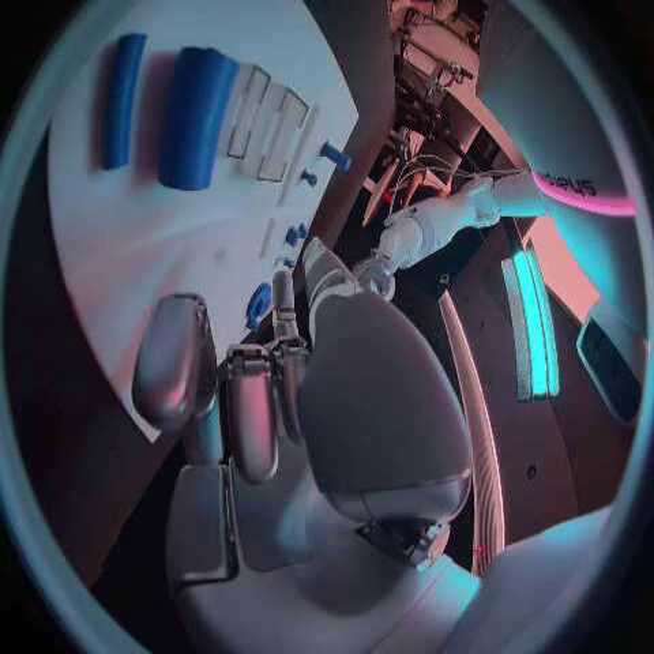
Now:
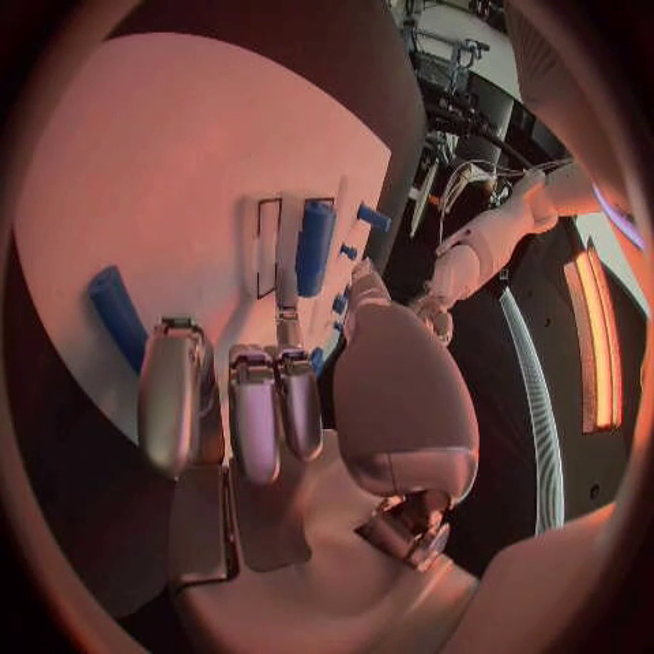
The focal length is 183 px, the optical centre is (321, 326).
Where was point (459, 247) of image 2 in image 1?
[406, 219]
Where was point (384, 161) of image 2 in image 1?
[352, 120]
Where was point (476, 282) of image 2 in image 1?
[417, 253]
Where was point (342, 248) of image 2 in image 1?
[304, 174]
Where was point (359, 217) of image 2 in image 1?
[322, 153]
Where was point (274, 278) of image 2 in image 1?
[245, 146]
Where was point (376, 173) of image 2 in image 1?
[343, 126]
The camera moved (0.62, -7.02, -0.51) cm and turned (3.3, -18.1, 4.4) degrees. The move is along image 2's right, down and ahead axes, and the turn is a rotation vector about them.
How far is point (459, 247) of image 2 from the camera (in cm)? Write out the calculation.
Same point in image 1: (406, 219)
Lens distortion: too large to triangulate
Depth ≈ 32.2 cm
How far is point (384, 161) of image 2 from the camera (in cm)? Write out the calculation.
Same point in image 1: (352, 120)
Lens distortion: too large to triangulate
Depth ≈ 23.6 cm
